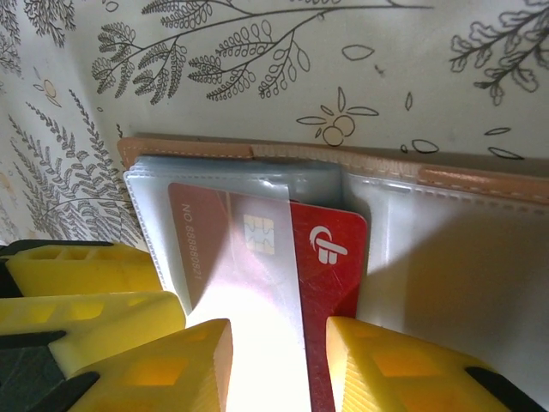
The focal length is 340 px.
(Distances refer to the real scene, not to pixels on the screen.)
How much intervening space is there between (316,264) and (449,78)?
51 millimetres

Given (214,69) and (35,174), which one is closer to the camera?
(214,69)

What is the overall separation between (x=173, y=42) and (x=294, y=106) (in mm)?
41

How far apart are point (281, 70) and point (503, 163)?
0.051 m

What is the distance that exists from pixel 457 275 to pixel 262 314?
58 millimetres

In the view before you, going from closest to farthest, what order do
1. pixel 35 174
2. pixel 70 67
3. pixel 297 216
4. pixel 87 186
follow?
pixel 297 216, pixel 70 67, pixel 87 186, pixel 35 174

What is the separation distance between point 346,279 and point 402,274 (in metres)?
0.014

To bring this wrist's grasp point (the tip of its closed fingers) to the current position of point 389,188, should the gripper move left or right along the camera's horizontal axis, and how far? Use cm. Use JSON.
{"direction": "right", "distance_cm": 2.4}

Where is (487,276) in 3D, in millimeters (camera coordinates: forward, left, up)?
(72, -45, -15)

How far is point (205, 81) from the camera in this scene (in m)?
0.092

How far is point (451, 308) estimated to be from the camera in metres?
0.079

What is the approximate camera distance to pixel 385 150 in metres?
0.074

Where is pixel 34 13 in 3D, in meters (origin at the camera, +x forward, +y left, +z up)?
(0.121, 0.089, 0.070)

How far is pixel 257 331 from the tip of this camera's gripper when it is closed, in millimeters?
21

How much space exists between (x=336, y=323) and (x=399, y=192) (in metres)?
0.037

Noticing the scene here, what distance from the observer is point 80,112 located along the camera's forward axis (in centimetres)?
13.4

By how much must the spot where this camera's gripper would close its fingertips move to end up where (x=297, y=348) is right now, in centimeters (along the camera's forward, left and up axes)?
(1.1, -0.5, -0.9)

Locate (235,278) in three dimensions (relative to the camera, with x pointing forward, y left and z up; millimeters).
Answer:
(104, 13, -22)

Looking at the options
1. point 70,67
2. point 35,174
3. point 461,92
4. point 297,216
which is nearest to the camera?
point 461,92

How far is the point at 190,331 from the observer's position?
0.081m

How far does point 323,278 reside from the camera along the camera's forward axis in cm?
8.7

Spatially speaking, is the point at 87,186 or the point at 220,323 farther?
the point at 87,186

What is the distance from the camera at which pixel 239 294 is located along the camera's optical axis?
0.107 metres

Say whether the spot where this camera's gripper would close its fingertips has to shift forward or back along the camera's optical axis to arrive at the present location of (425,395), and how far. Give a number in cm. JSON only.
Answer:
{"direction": "back", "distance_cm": 3.6}

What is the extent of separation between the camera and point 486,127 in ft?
0.201

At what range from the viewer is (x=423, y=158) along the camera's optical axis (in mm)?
70
